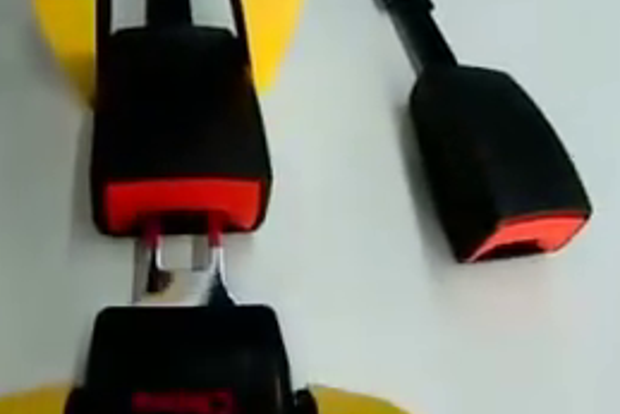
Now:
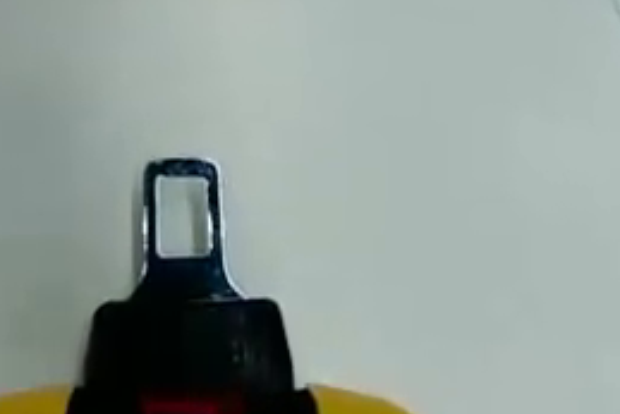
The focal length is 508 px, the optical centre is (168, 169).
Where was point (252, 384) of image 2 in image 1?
on the gripper
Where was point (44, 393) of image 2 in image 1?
on the gripper
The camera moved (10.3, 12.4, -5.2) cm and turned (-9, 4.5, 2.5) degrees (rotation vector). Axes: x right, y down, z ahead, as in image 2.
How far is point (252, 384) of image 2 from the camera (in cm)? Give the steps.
In image 1: it moves with the camera, so can't triangulate
Depth by eye ≈ 10.9 cm
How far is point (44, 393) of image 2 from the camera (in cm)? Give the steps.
In image 1: it moves with the camera, so can't triangulate
Depth by eye ≈ 9.7 cm
